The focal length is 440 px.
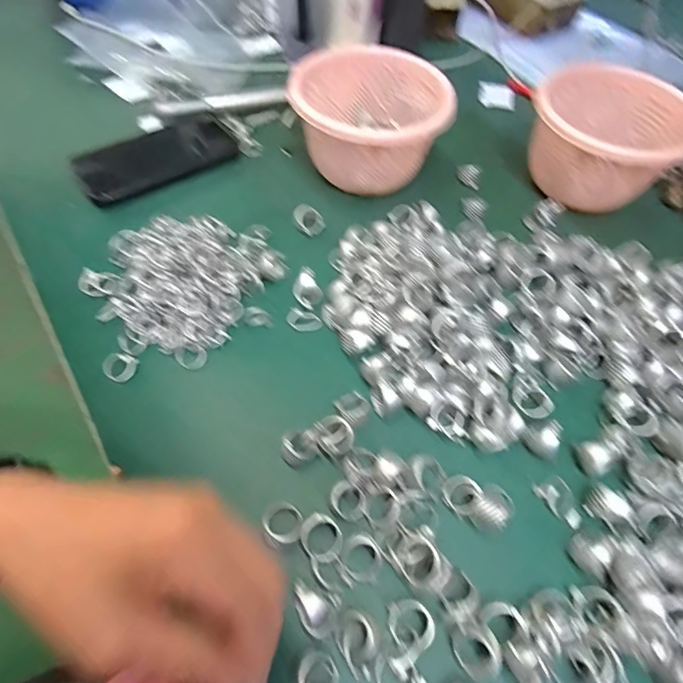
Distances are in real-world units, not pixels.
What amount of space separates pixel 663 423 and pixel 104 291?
1.461 ft

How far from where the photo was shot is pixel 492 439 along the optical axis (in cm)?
29.7

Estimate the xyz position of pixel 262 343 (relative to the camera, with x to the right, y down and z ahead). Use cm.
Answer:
(-6.4, 0.2, 35.3)

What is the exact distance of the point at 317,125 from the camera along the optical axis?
37.2 centimetres

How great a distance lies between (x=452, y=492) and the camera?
0.287 meters

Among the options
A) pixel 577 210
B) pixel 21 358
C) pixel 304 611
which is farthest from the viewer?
pixel 21 358

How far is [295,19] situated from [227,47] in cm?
10.9

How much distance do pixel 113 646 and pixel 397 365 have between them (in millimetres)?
245

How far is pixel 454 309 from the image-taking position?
338 millimetres

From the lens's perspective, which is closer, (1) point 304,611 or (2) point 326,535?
(1) point 304,611

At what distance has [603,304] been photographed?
0.367 meters

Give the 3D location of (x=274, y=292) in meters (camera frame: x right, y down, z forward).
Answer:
(-0.057, -0.042, 0.371)

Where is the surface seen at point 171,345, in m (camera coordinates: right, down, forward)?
(-0.131, 0.003, 0.337)

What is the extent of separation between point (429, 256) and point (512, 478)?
0.184 m

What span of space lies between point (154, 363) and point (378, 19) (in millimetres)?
520

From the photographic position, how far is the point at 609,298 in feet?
1.214

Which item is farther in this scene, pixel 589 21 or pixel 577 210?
pixel 589 21

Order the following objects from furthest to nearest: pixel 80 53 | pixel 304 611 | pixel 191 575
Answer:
pixel 80 53 → pixel 304 611 → pixel 191 575

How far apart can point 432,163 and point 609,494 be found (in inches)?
14.76

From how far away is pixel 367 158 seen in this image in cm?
41.8

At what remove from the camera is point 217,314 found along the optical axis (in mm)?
350

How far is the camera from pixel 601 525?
0.289 m
